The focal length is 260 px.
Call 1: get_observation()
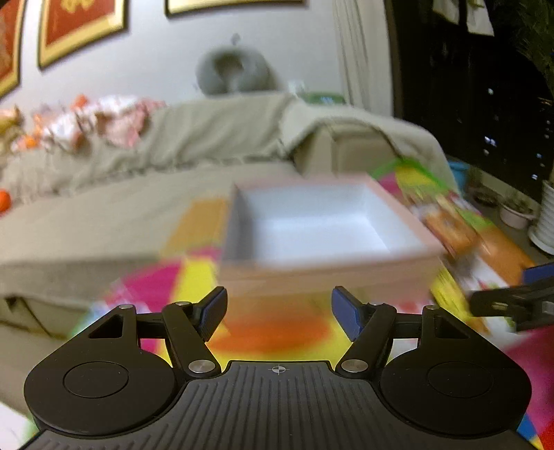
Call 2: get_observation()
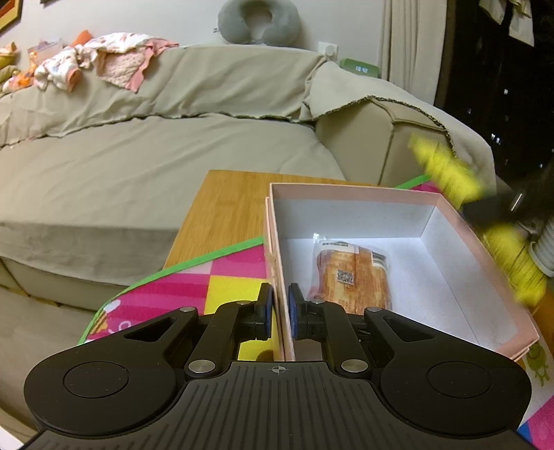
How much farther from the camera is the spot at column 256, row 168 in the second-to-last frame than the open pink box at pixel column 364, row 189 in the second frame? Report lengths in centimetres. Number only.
67.1
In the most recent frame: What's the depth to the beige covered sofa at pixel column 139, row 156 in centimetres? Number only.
55.3
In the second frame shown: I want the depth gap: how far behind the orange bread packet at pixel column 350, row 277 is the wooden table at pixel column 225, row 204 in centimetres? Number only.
13.4
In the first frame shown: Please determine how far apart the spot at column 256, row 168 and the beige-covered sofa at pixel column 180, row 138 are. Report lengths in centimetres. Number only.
37.6
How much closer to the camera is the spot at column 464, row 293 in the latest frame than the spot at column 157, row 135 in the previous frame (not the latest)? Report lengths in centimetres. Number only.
76.3
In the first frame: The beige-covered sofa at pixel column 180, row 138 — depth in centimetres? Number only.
97.5
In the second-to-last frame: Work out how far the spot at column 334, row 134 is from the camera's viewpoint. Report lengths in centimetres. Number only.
46.2
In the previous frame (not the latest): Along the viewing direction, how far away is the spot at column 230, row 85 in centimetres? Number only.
104.4
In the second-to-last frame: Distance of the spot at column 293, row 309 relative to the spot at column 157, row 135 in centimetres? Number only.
102.3
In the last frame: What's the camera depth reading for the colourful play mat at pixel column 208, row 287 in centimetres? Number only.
21.1
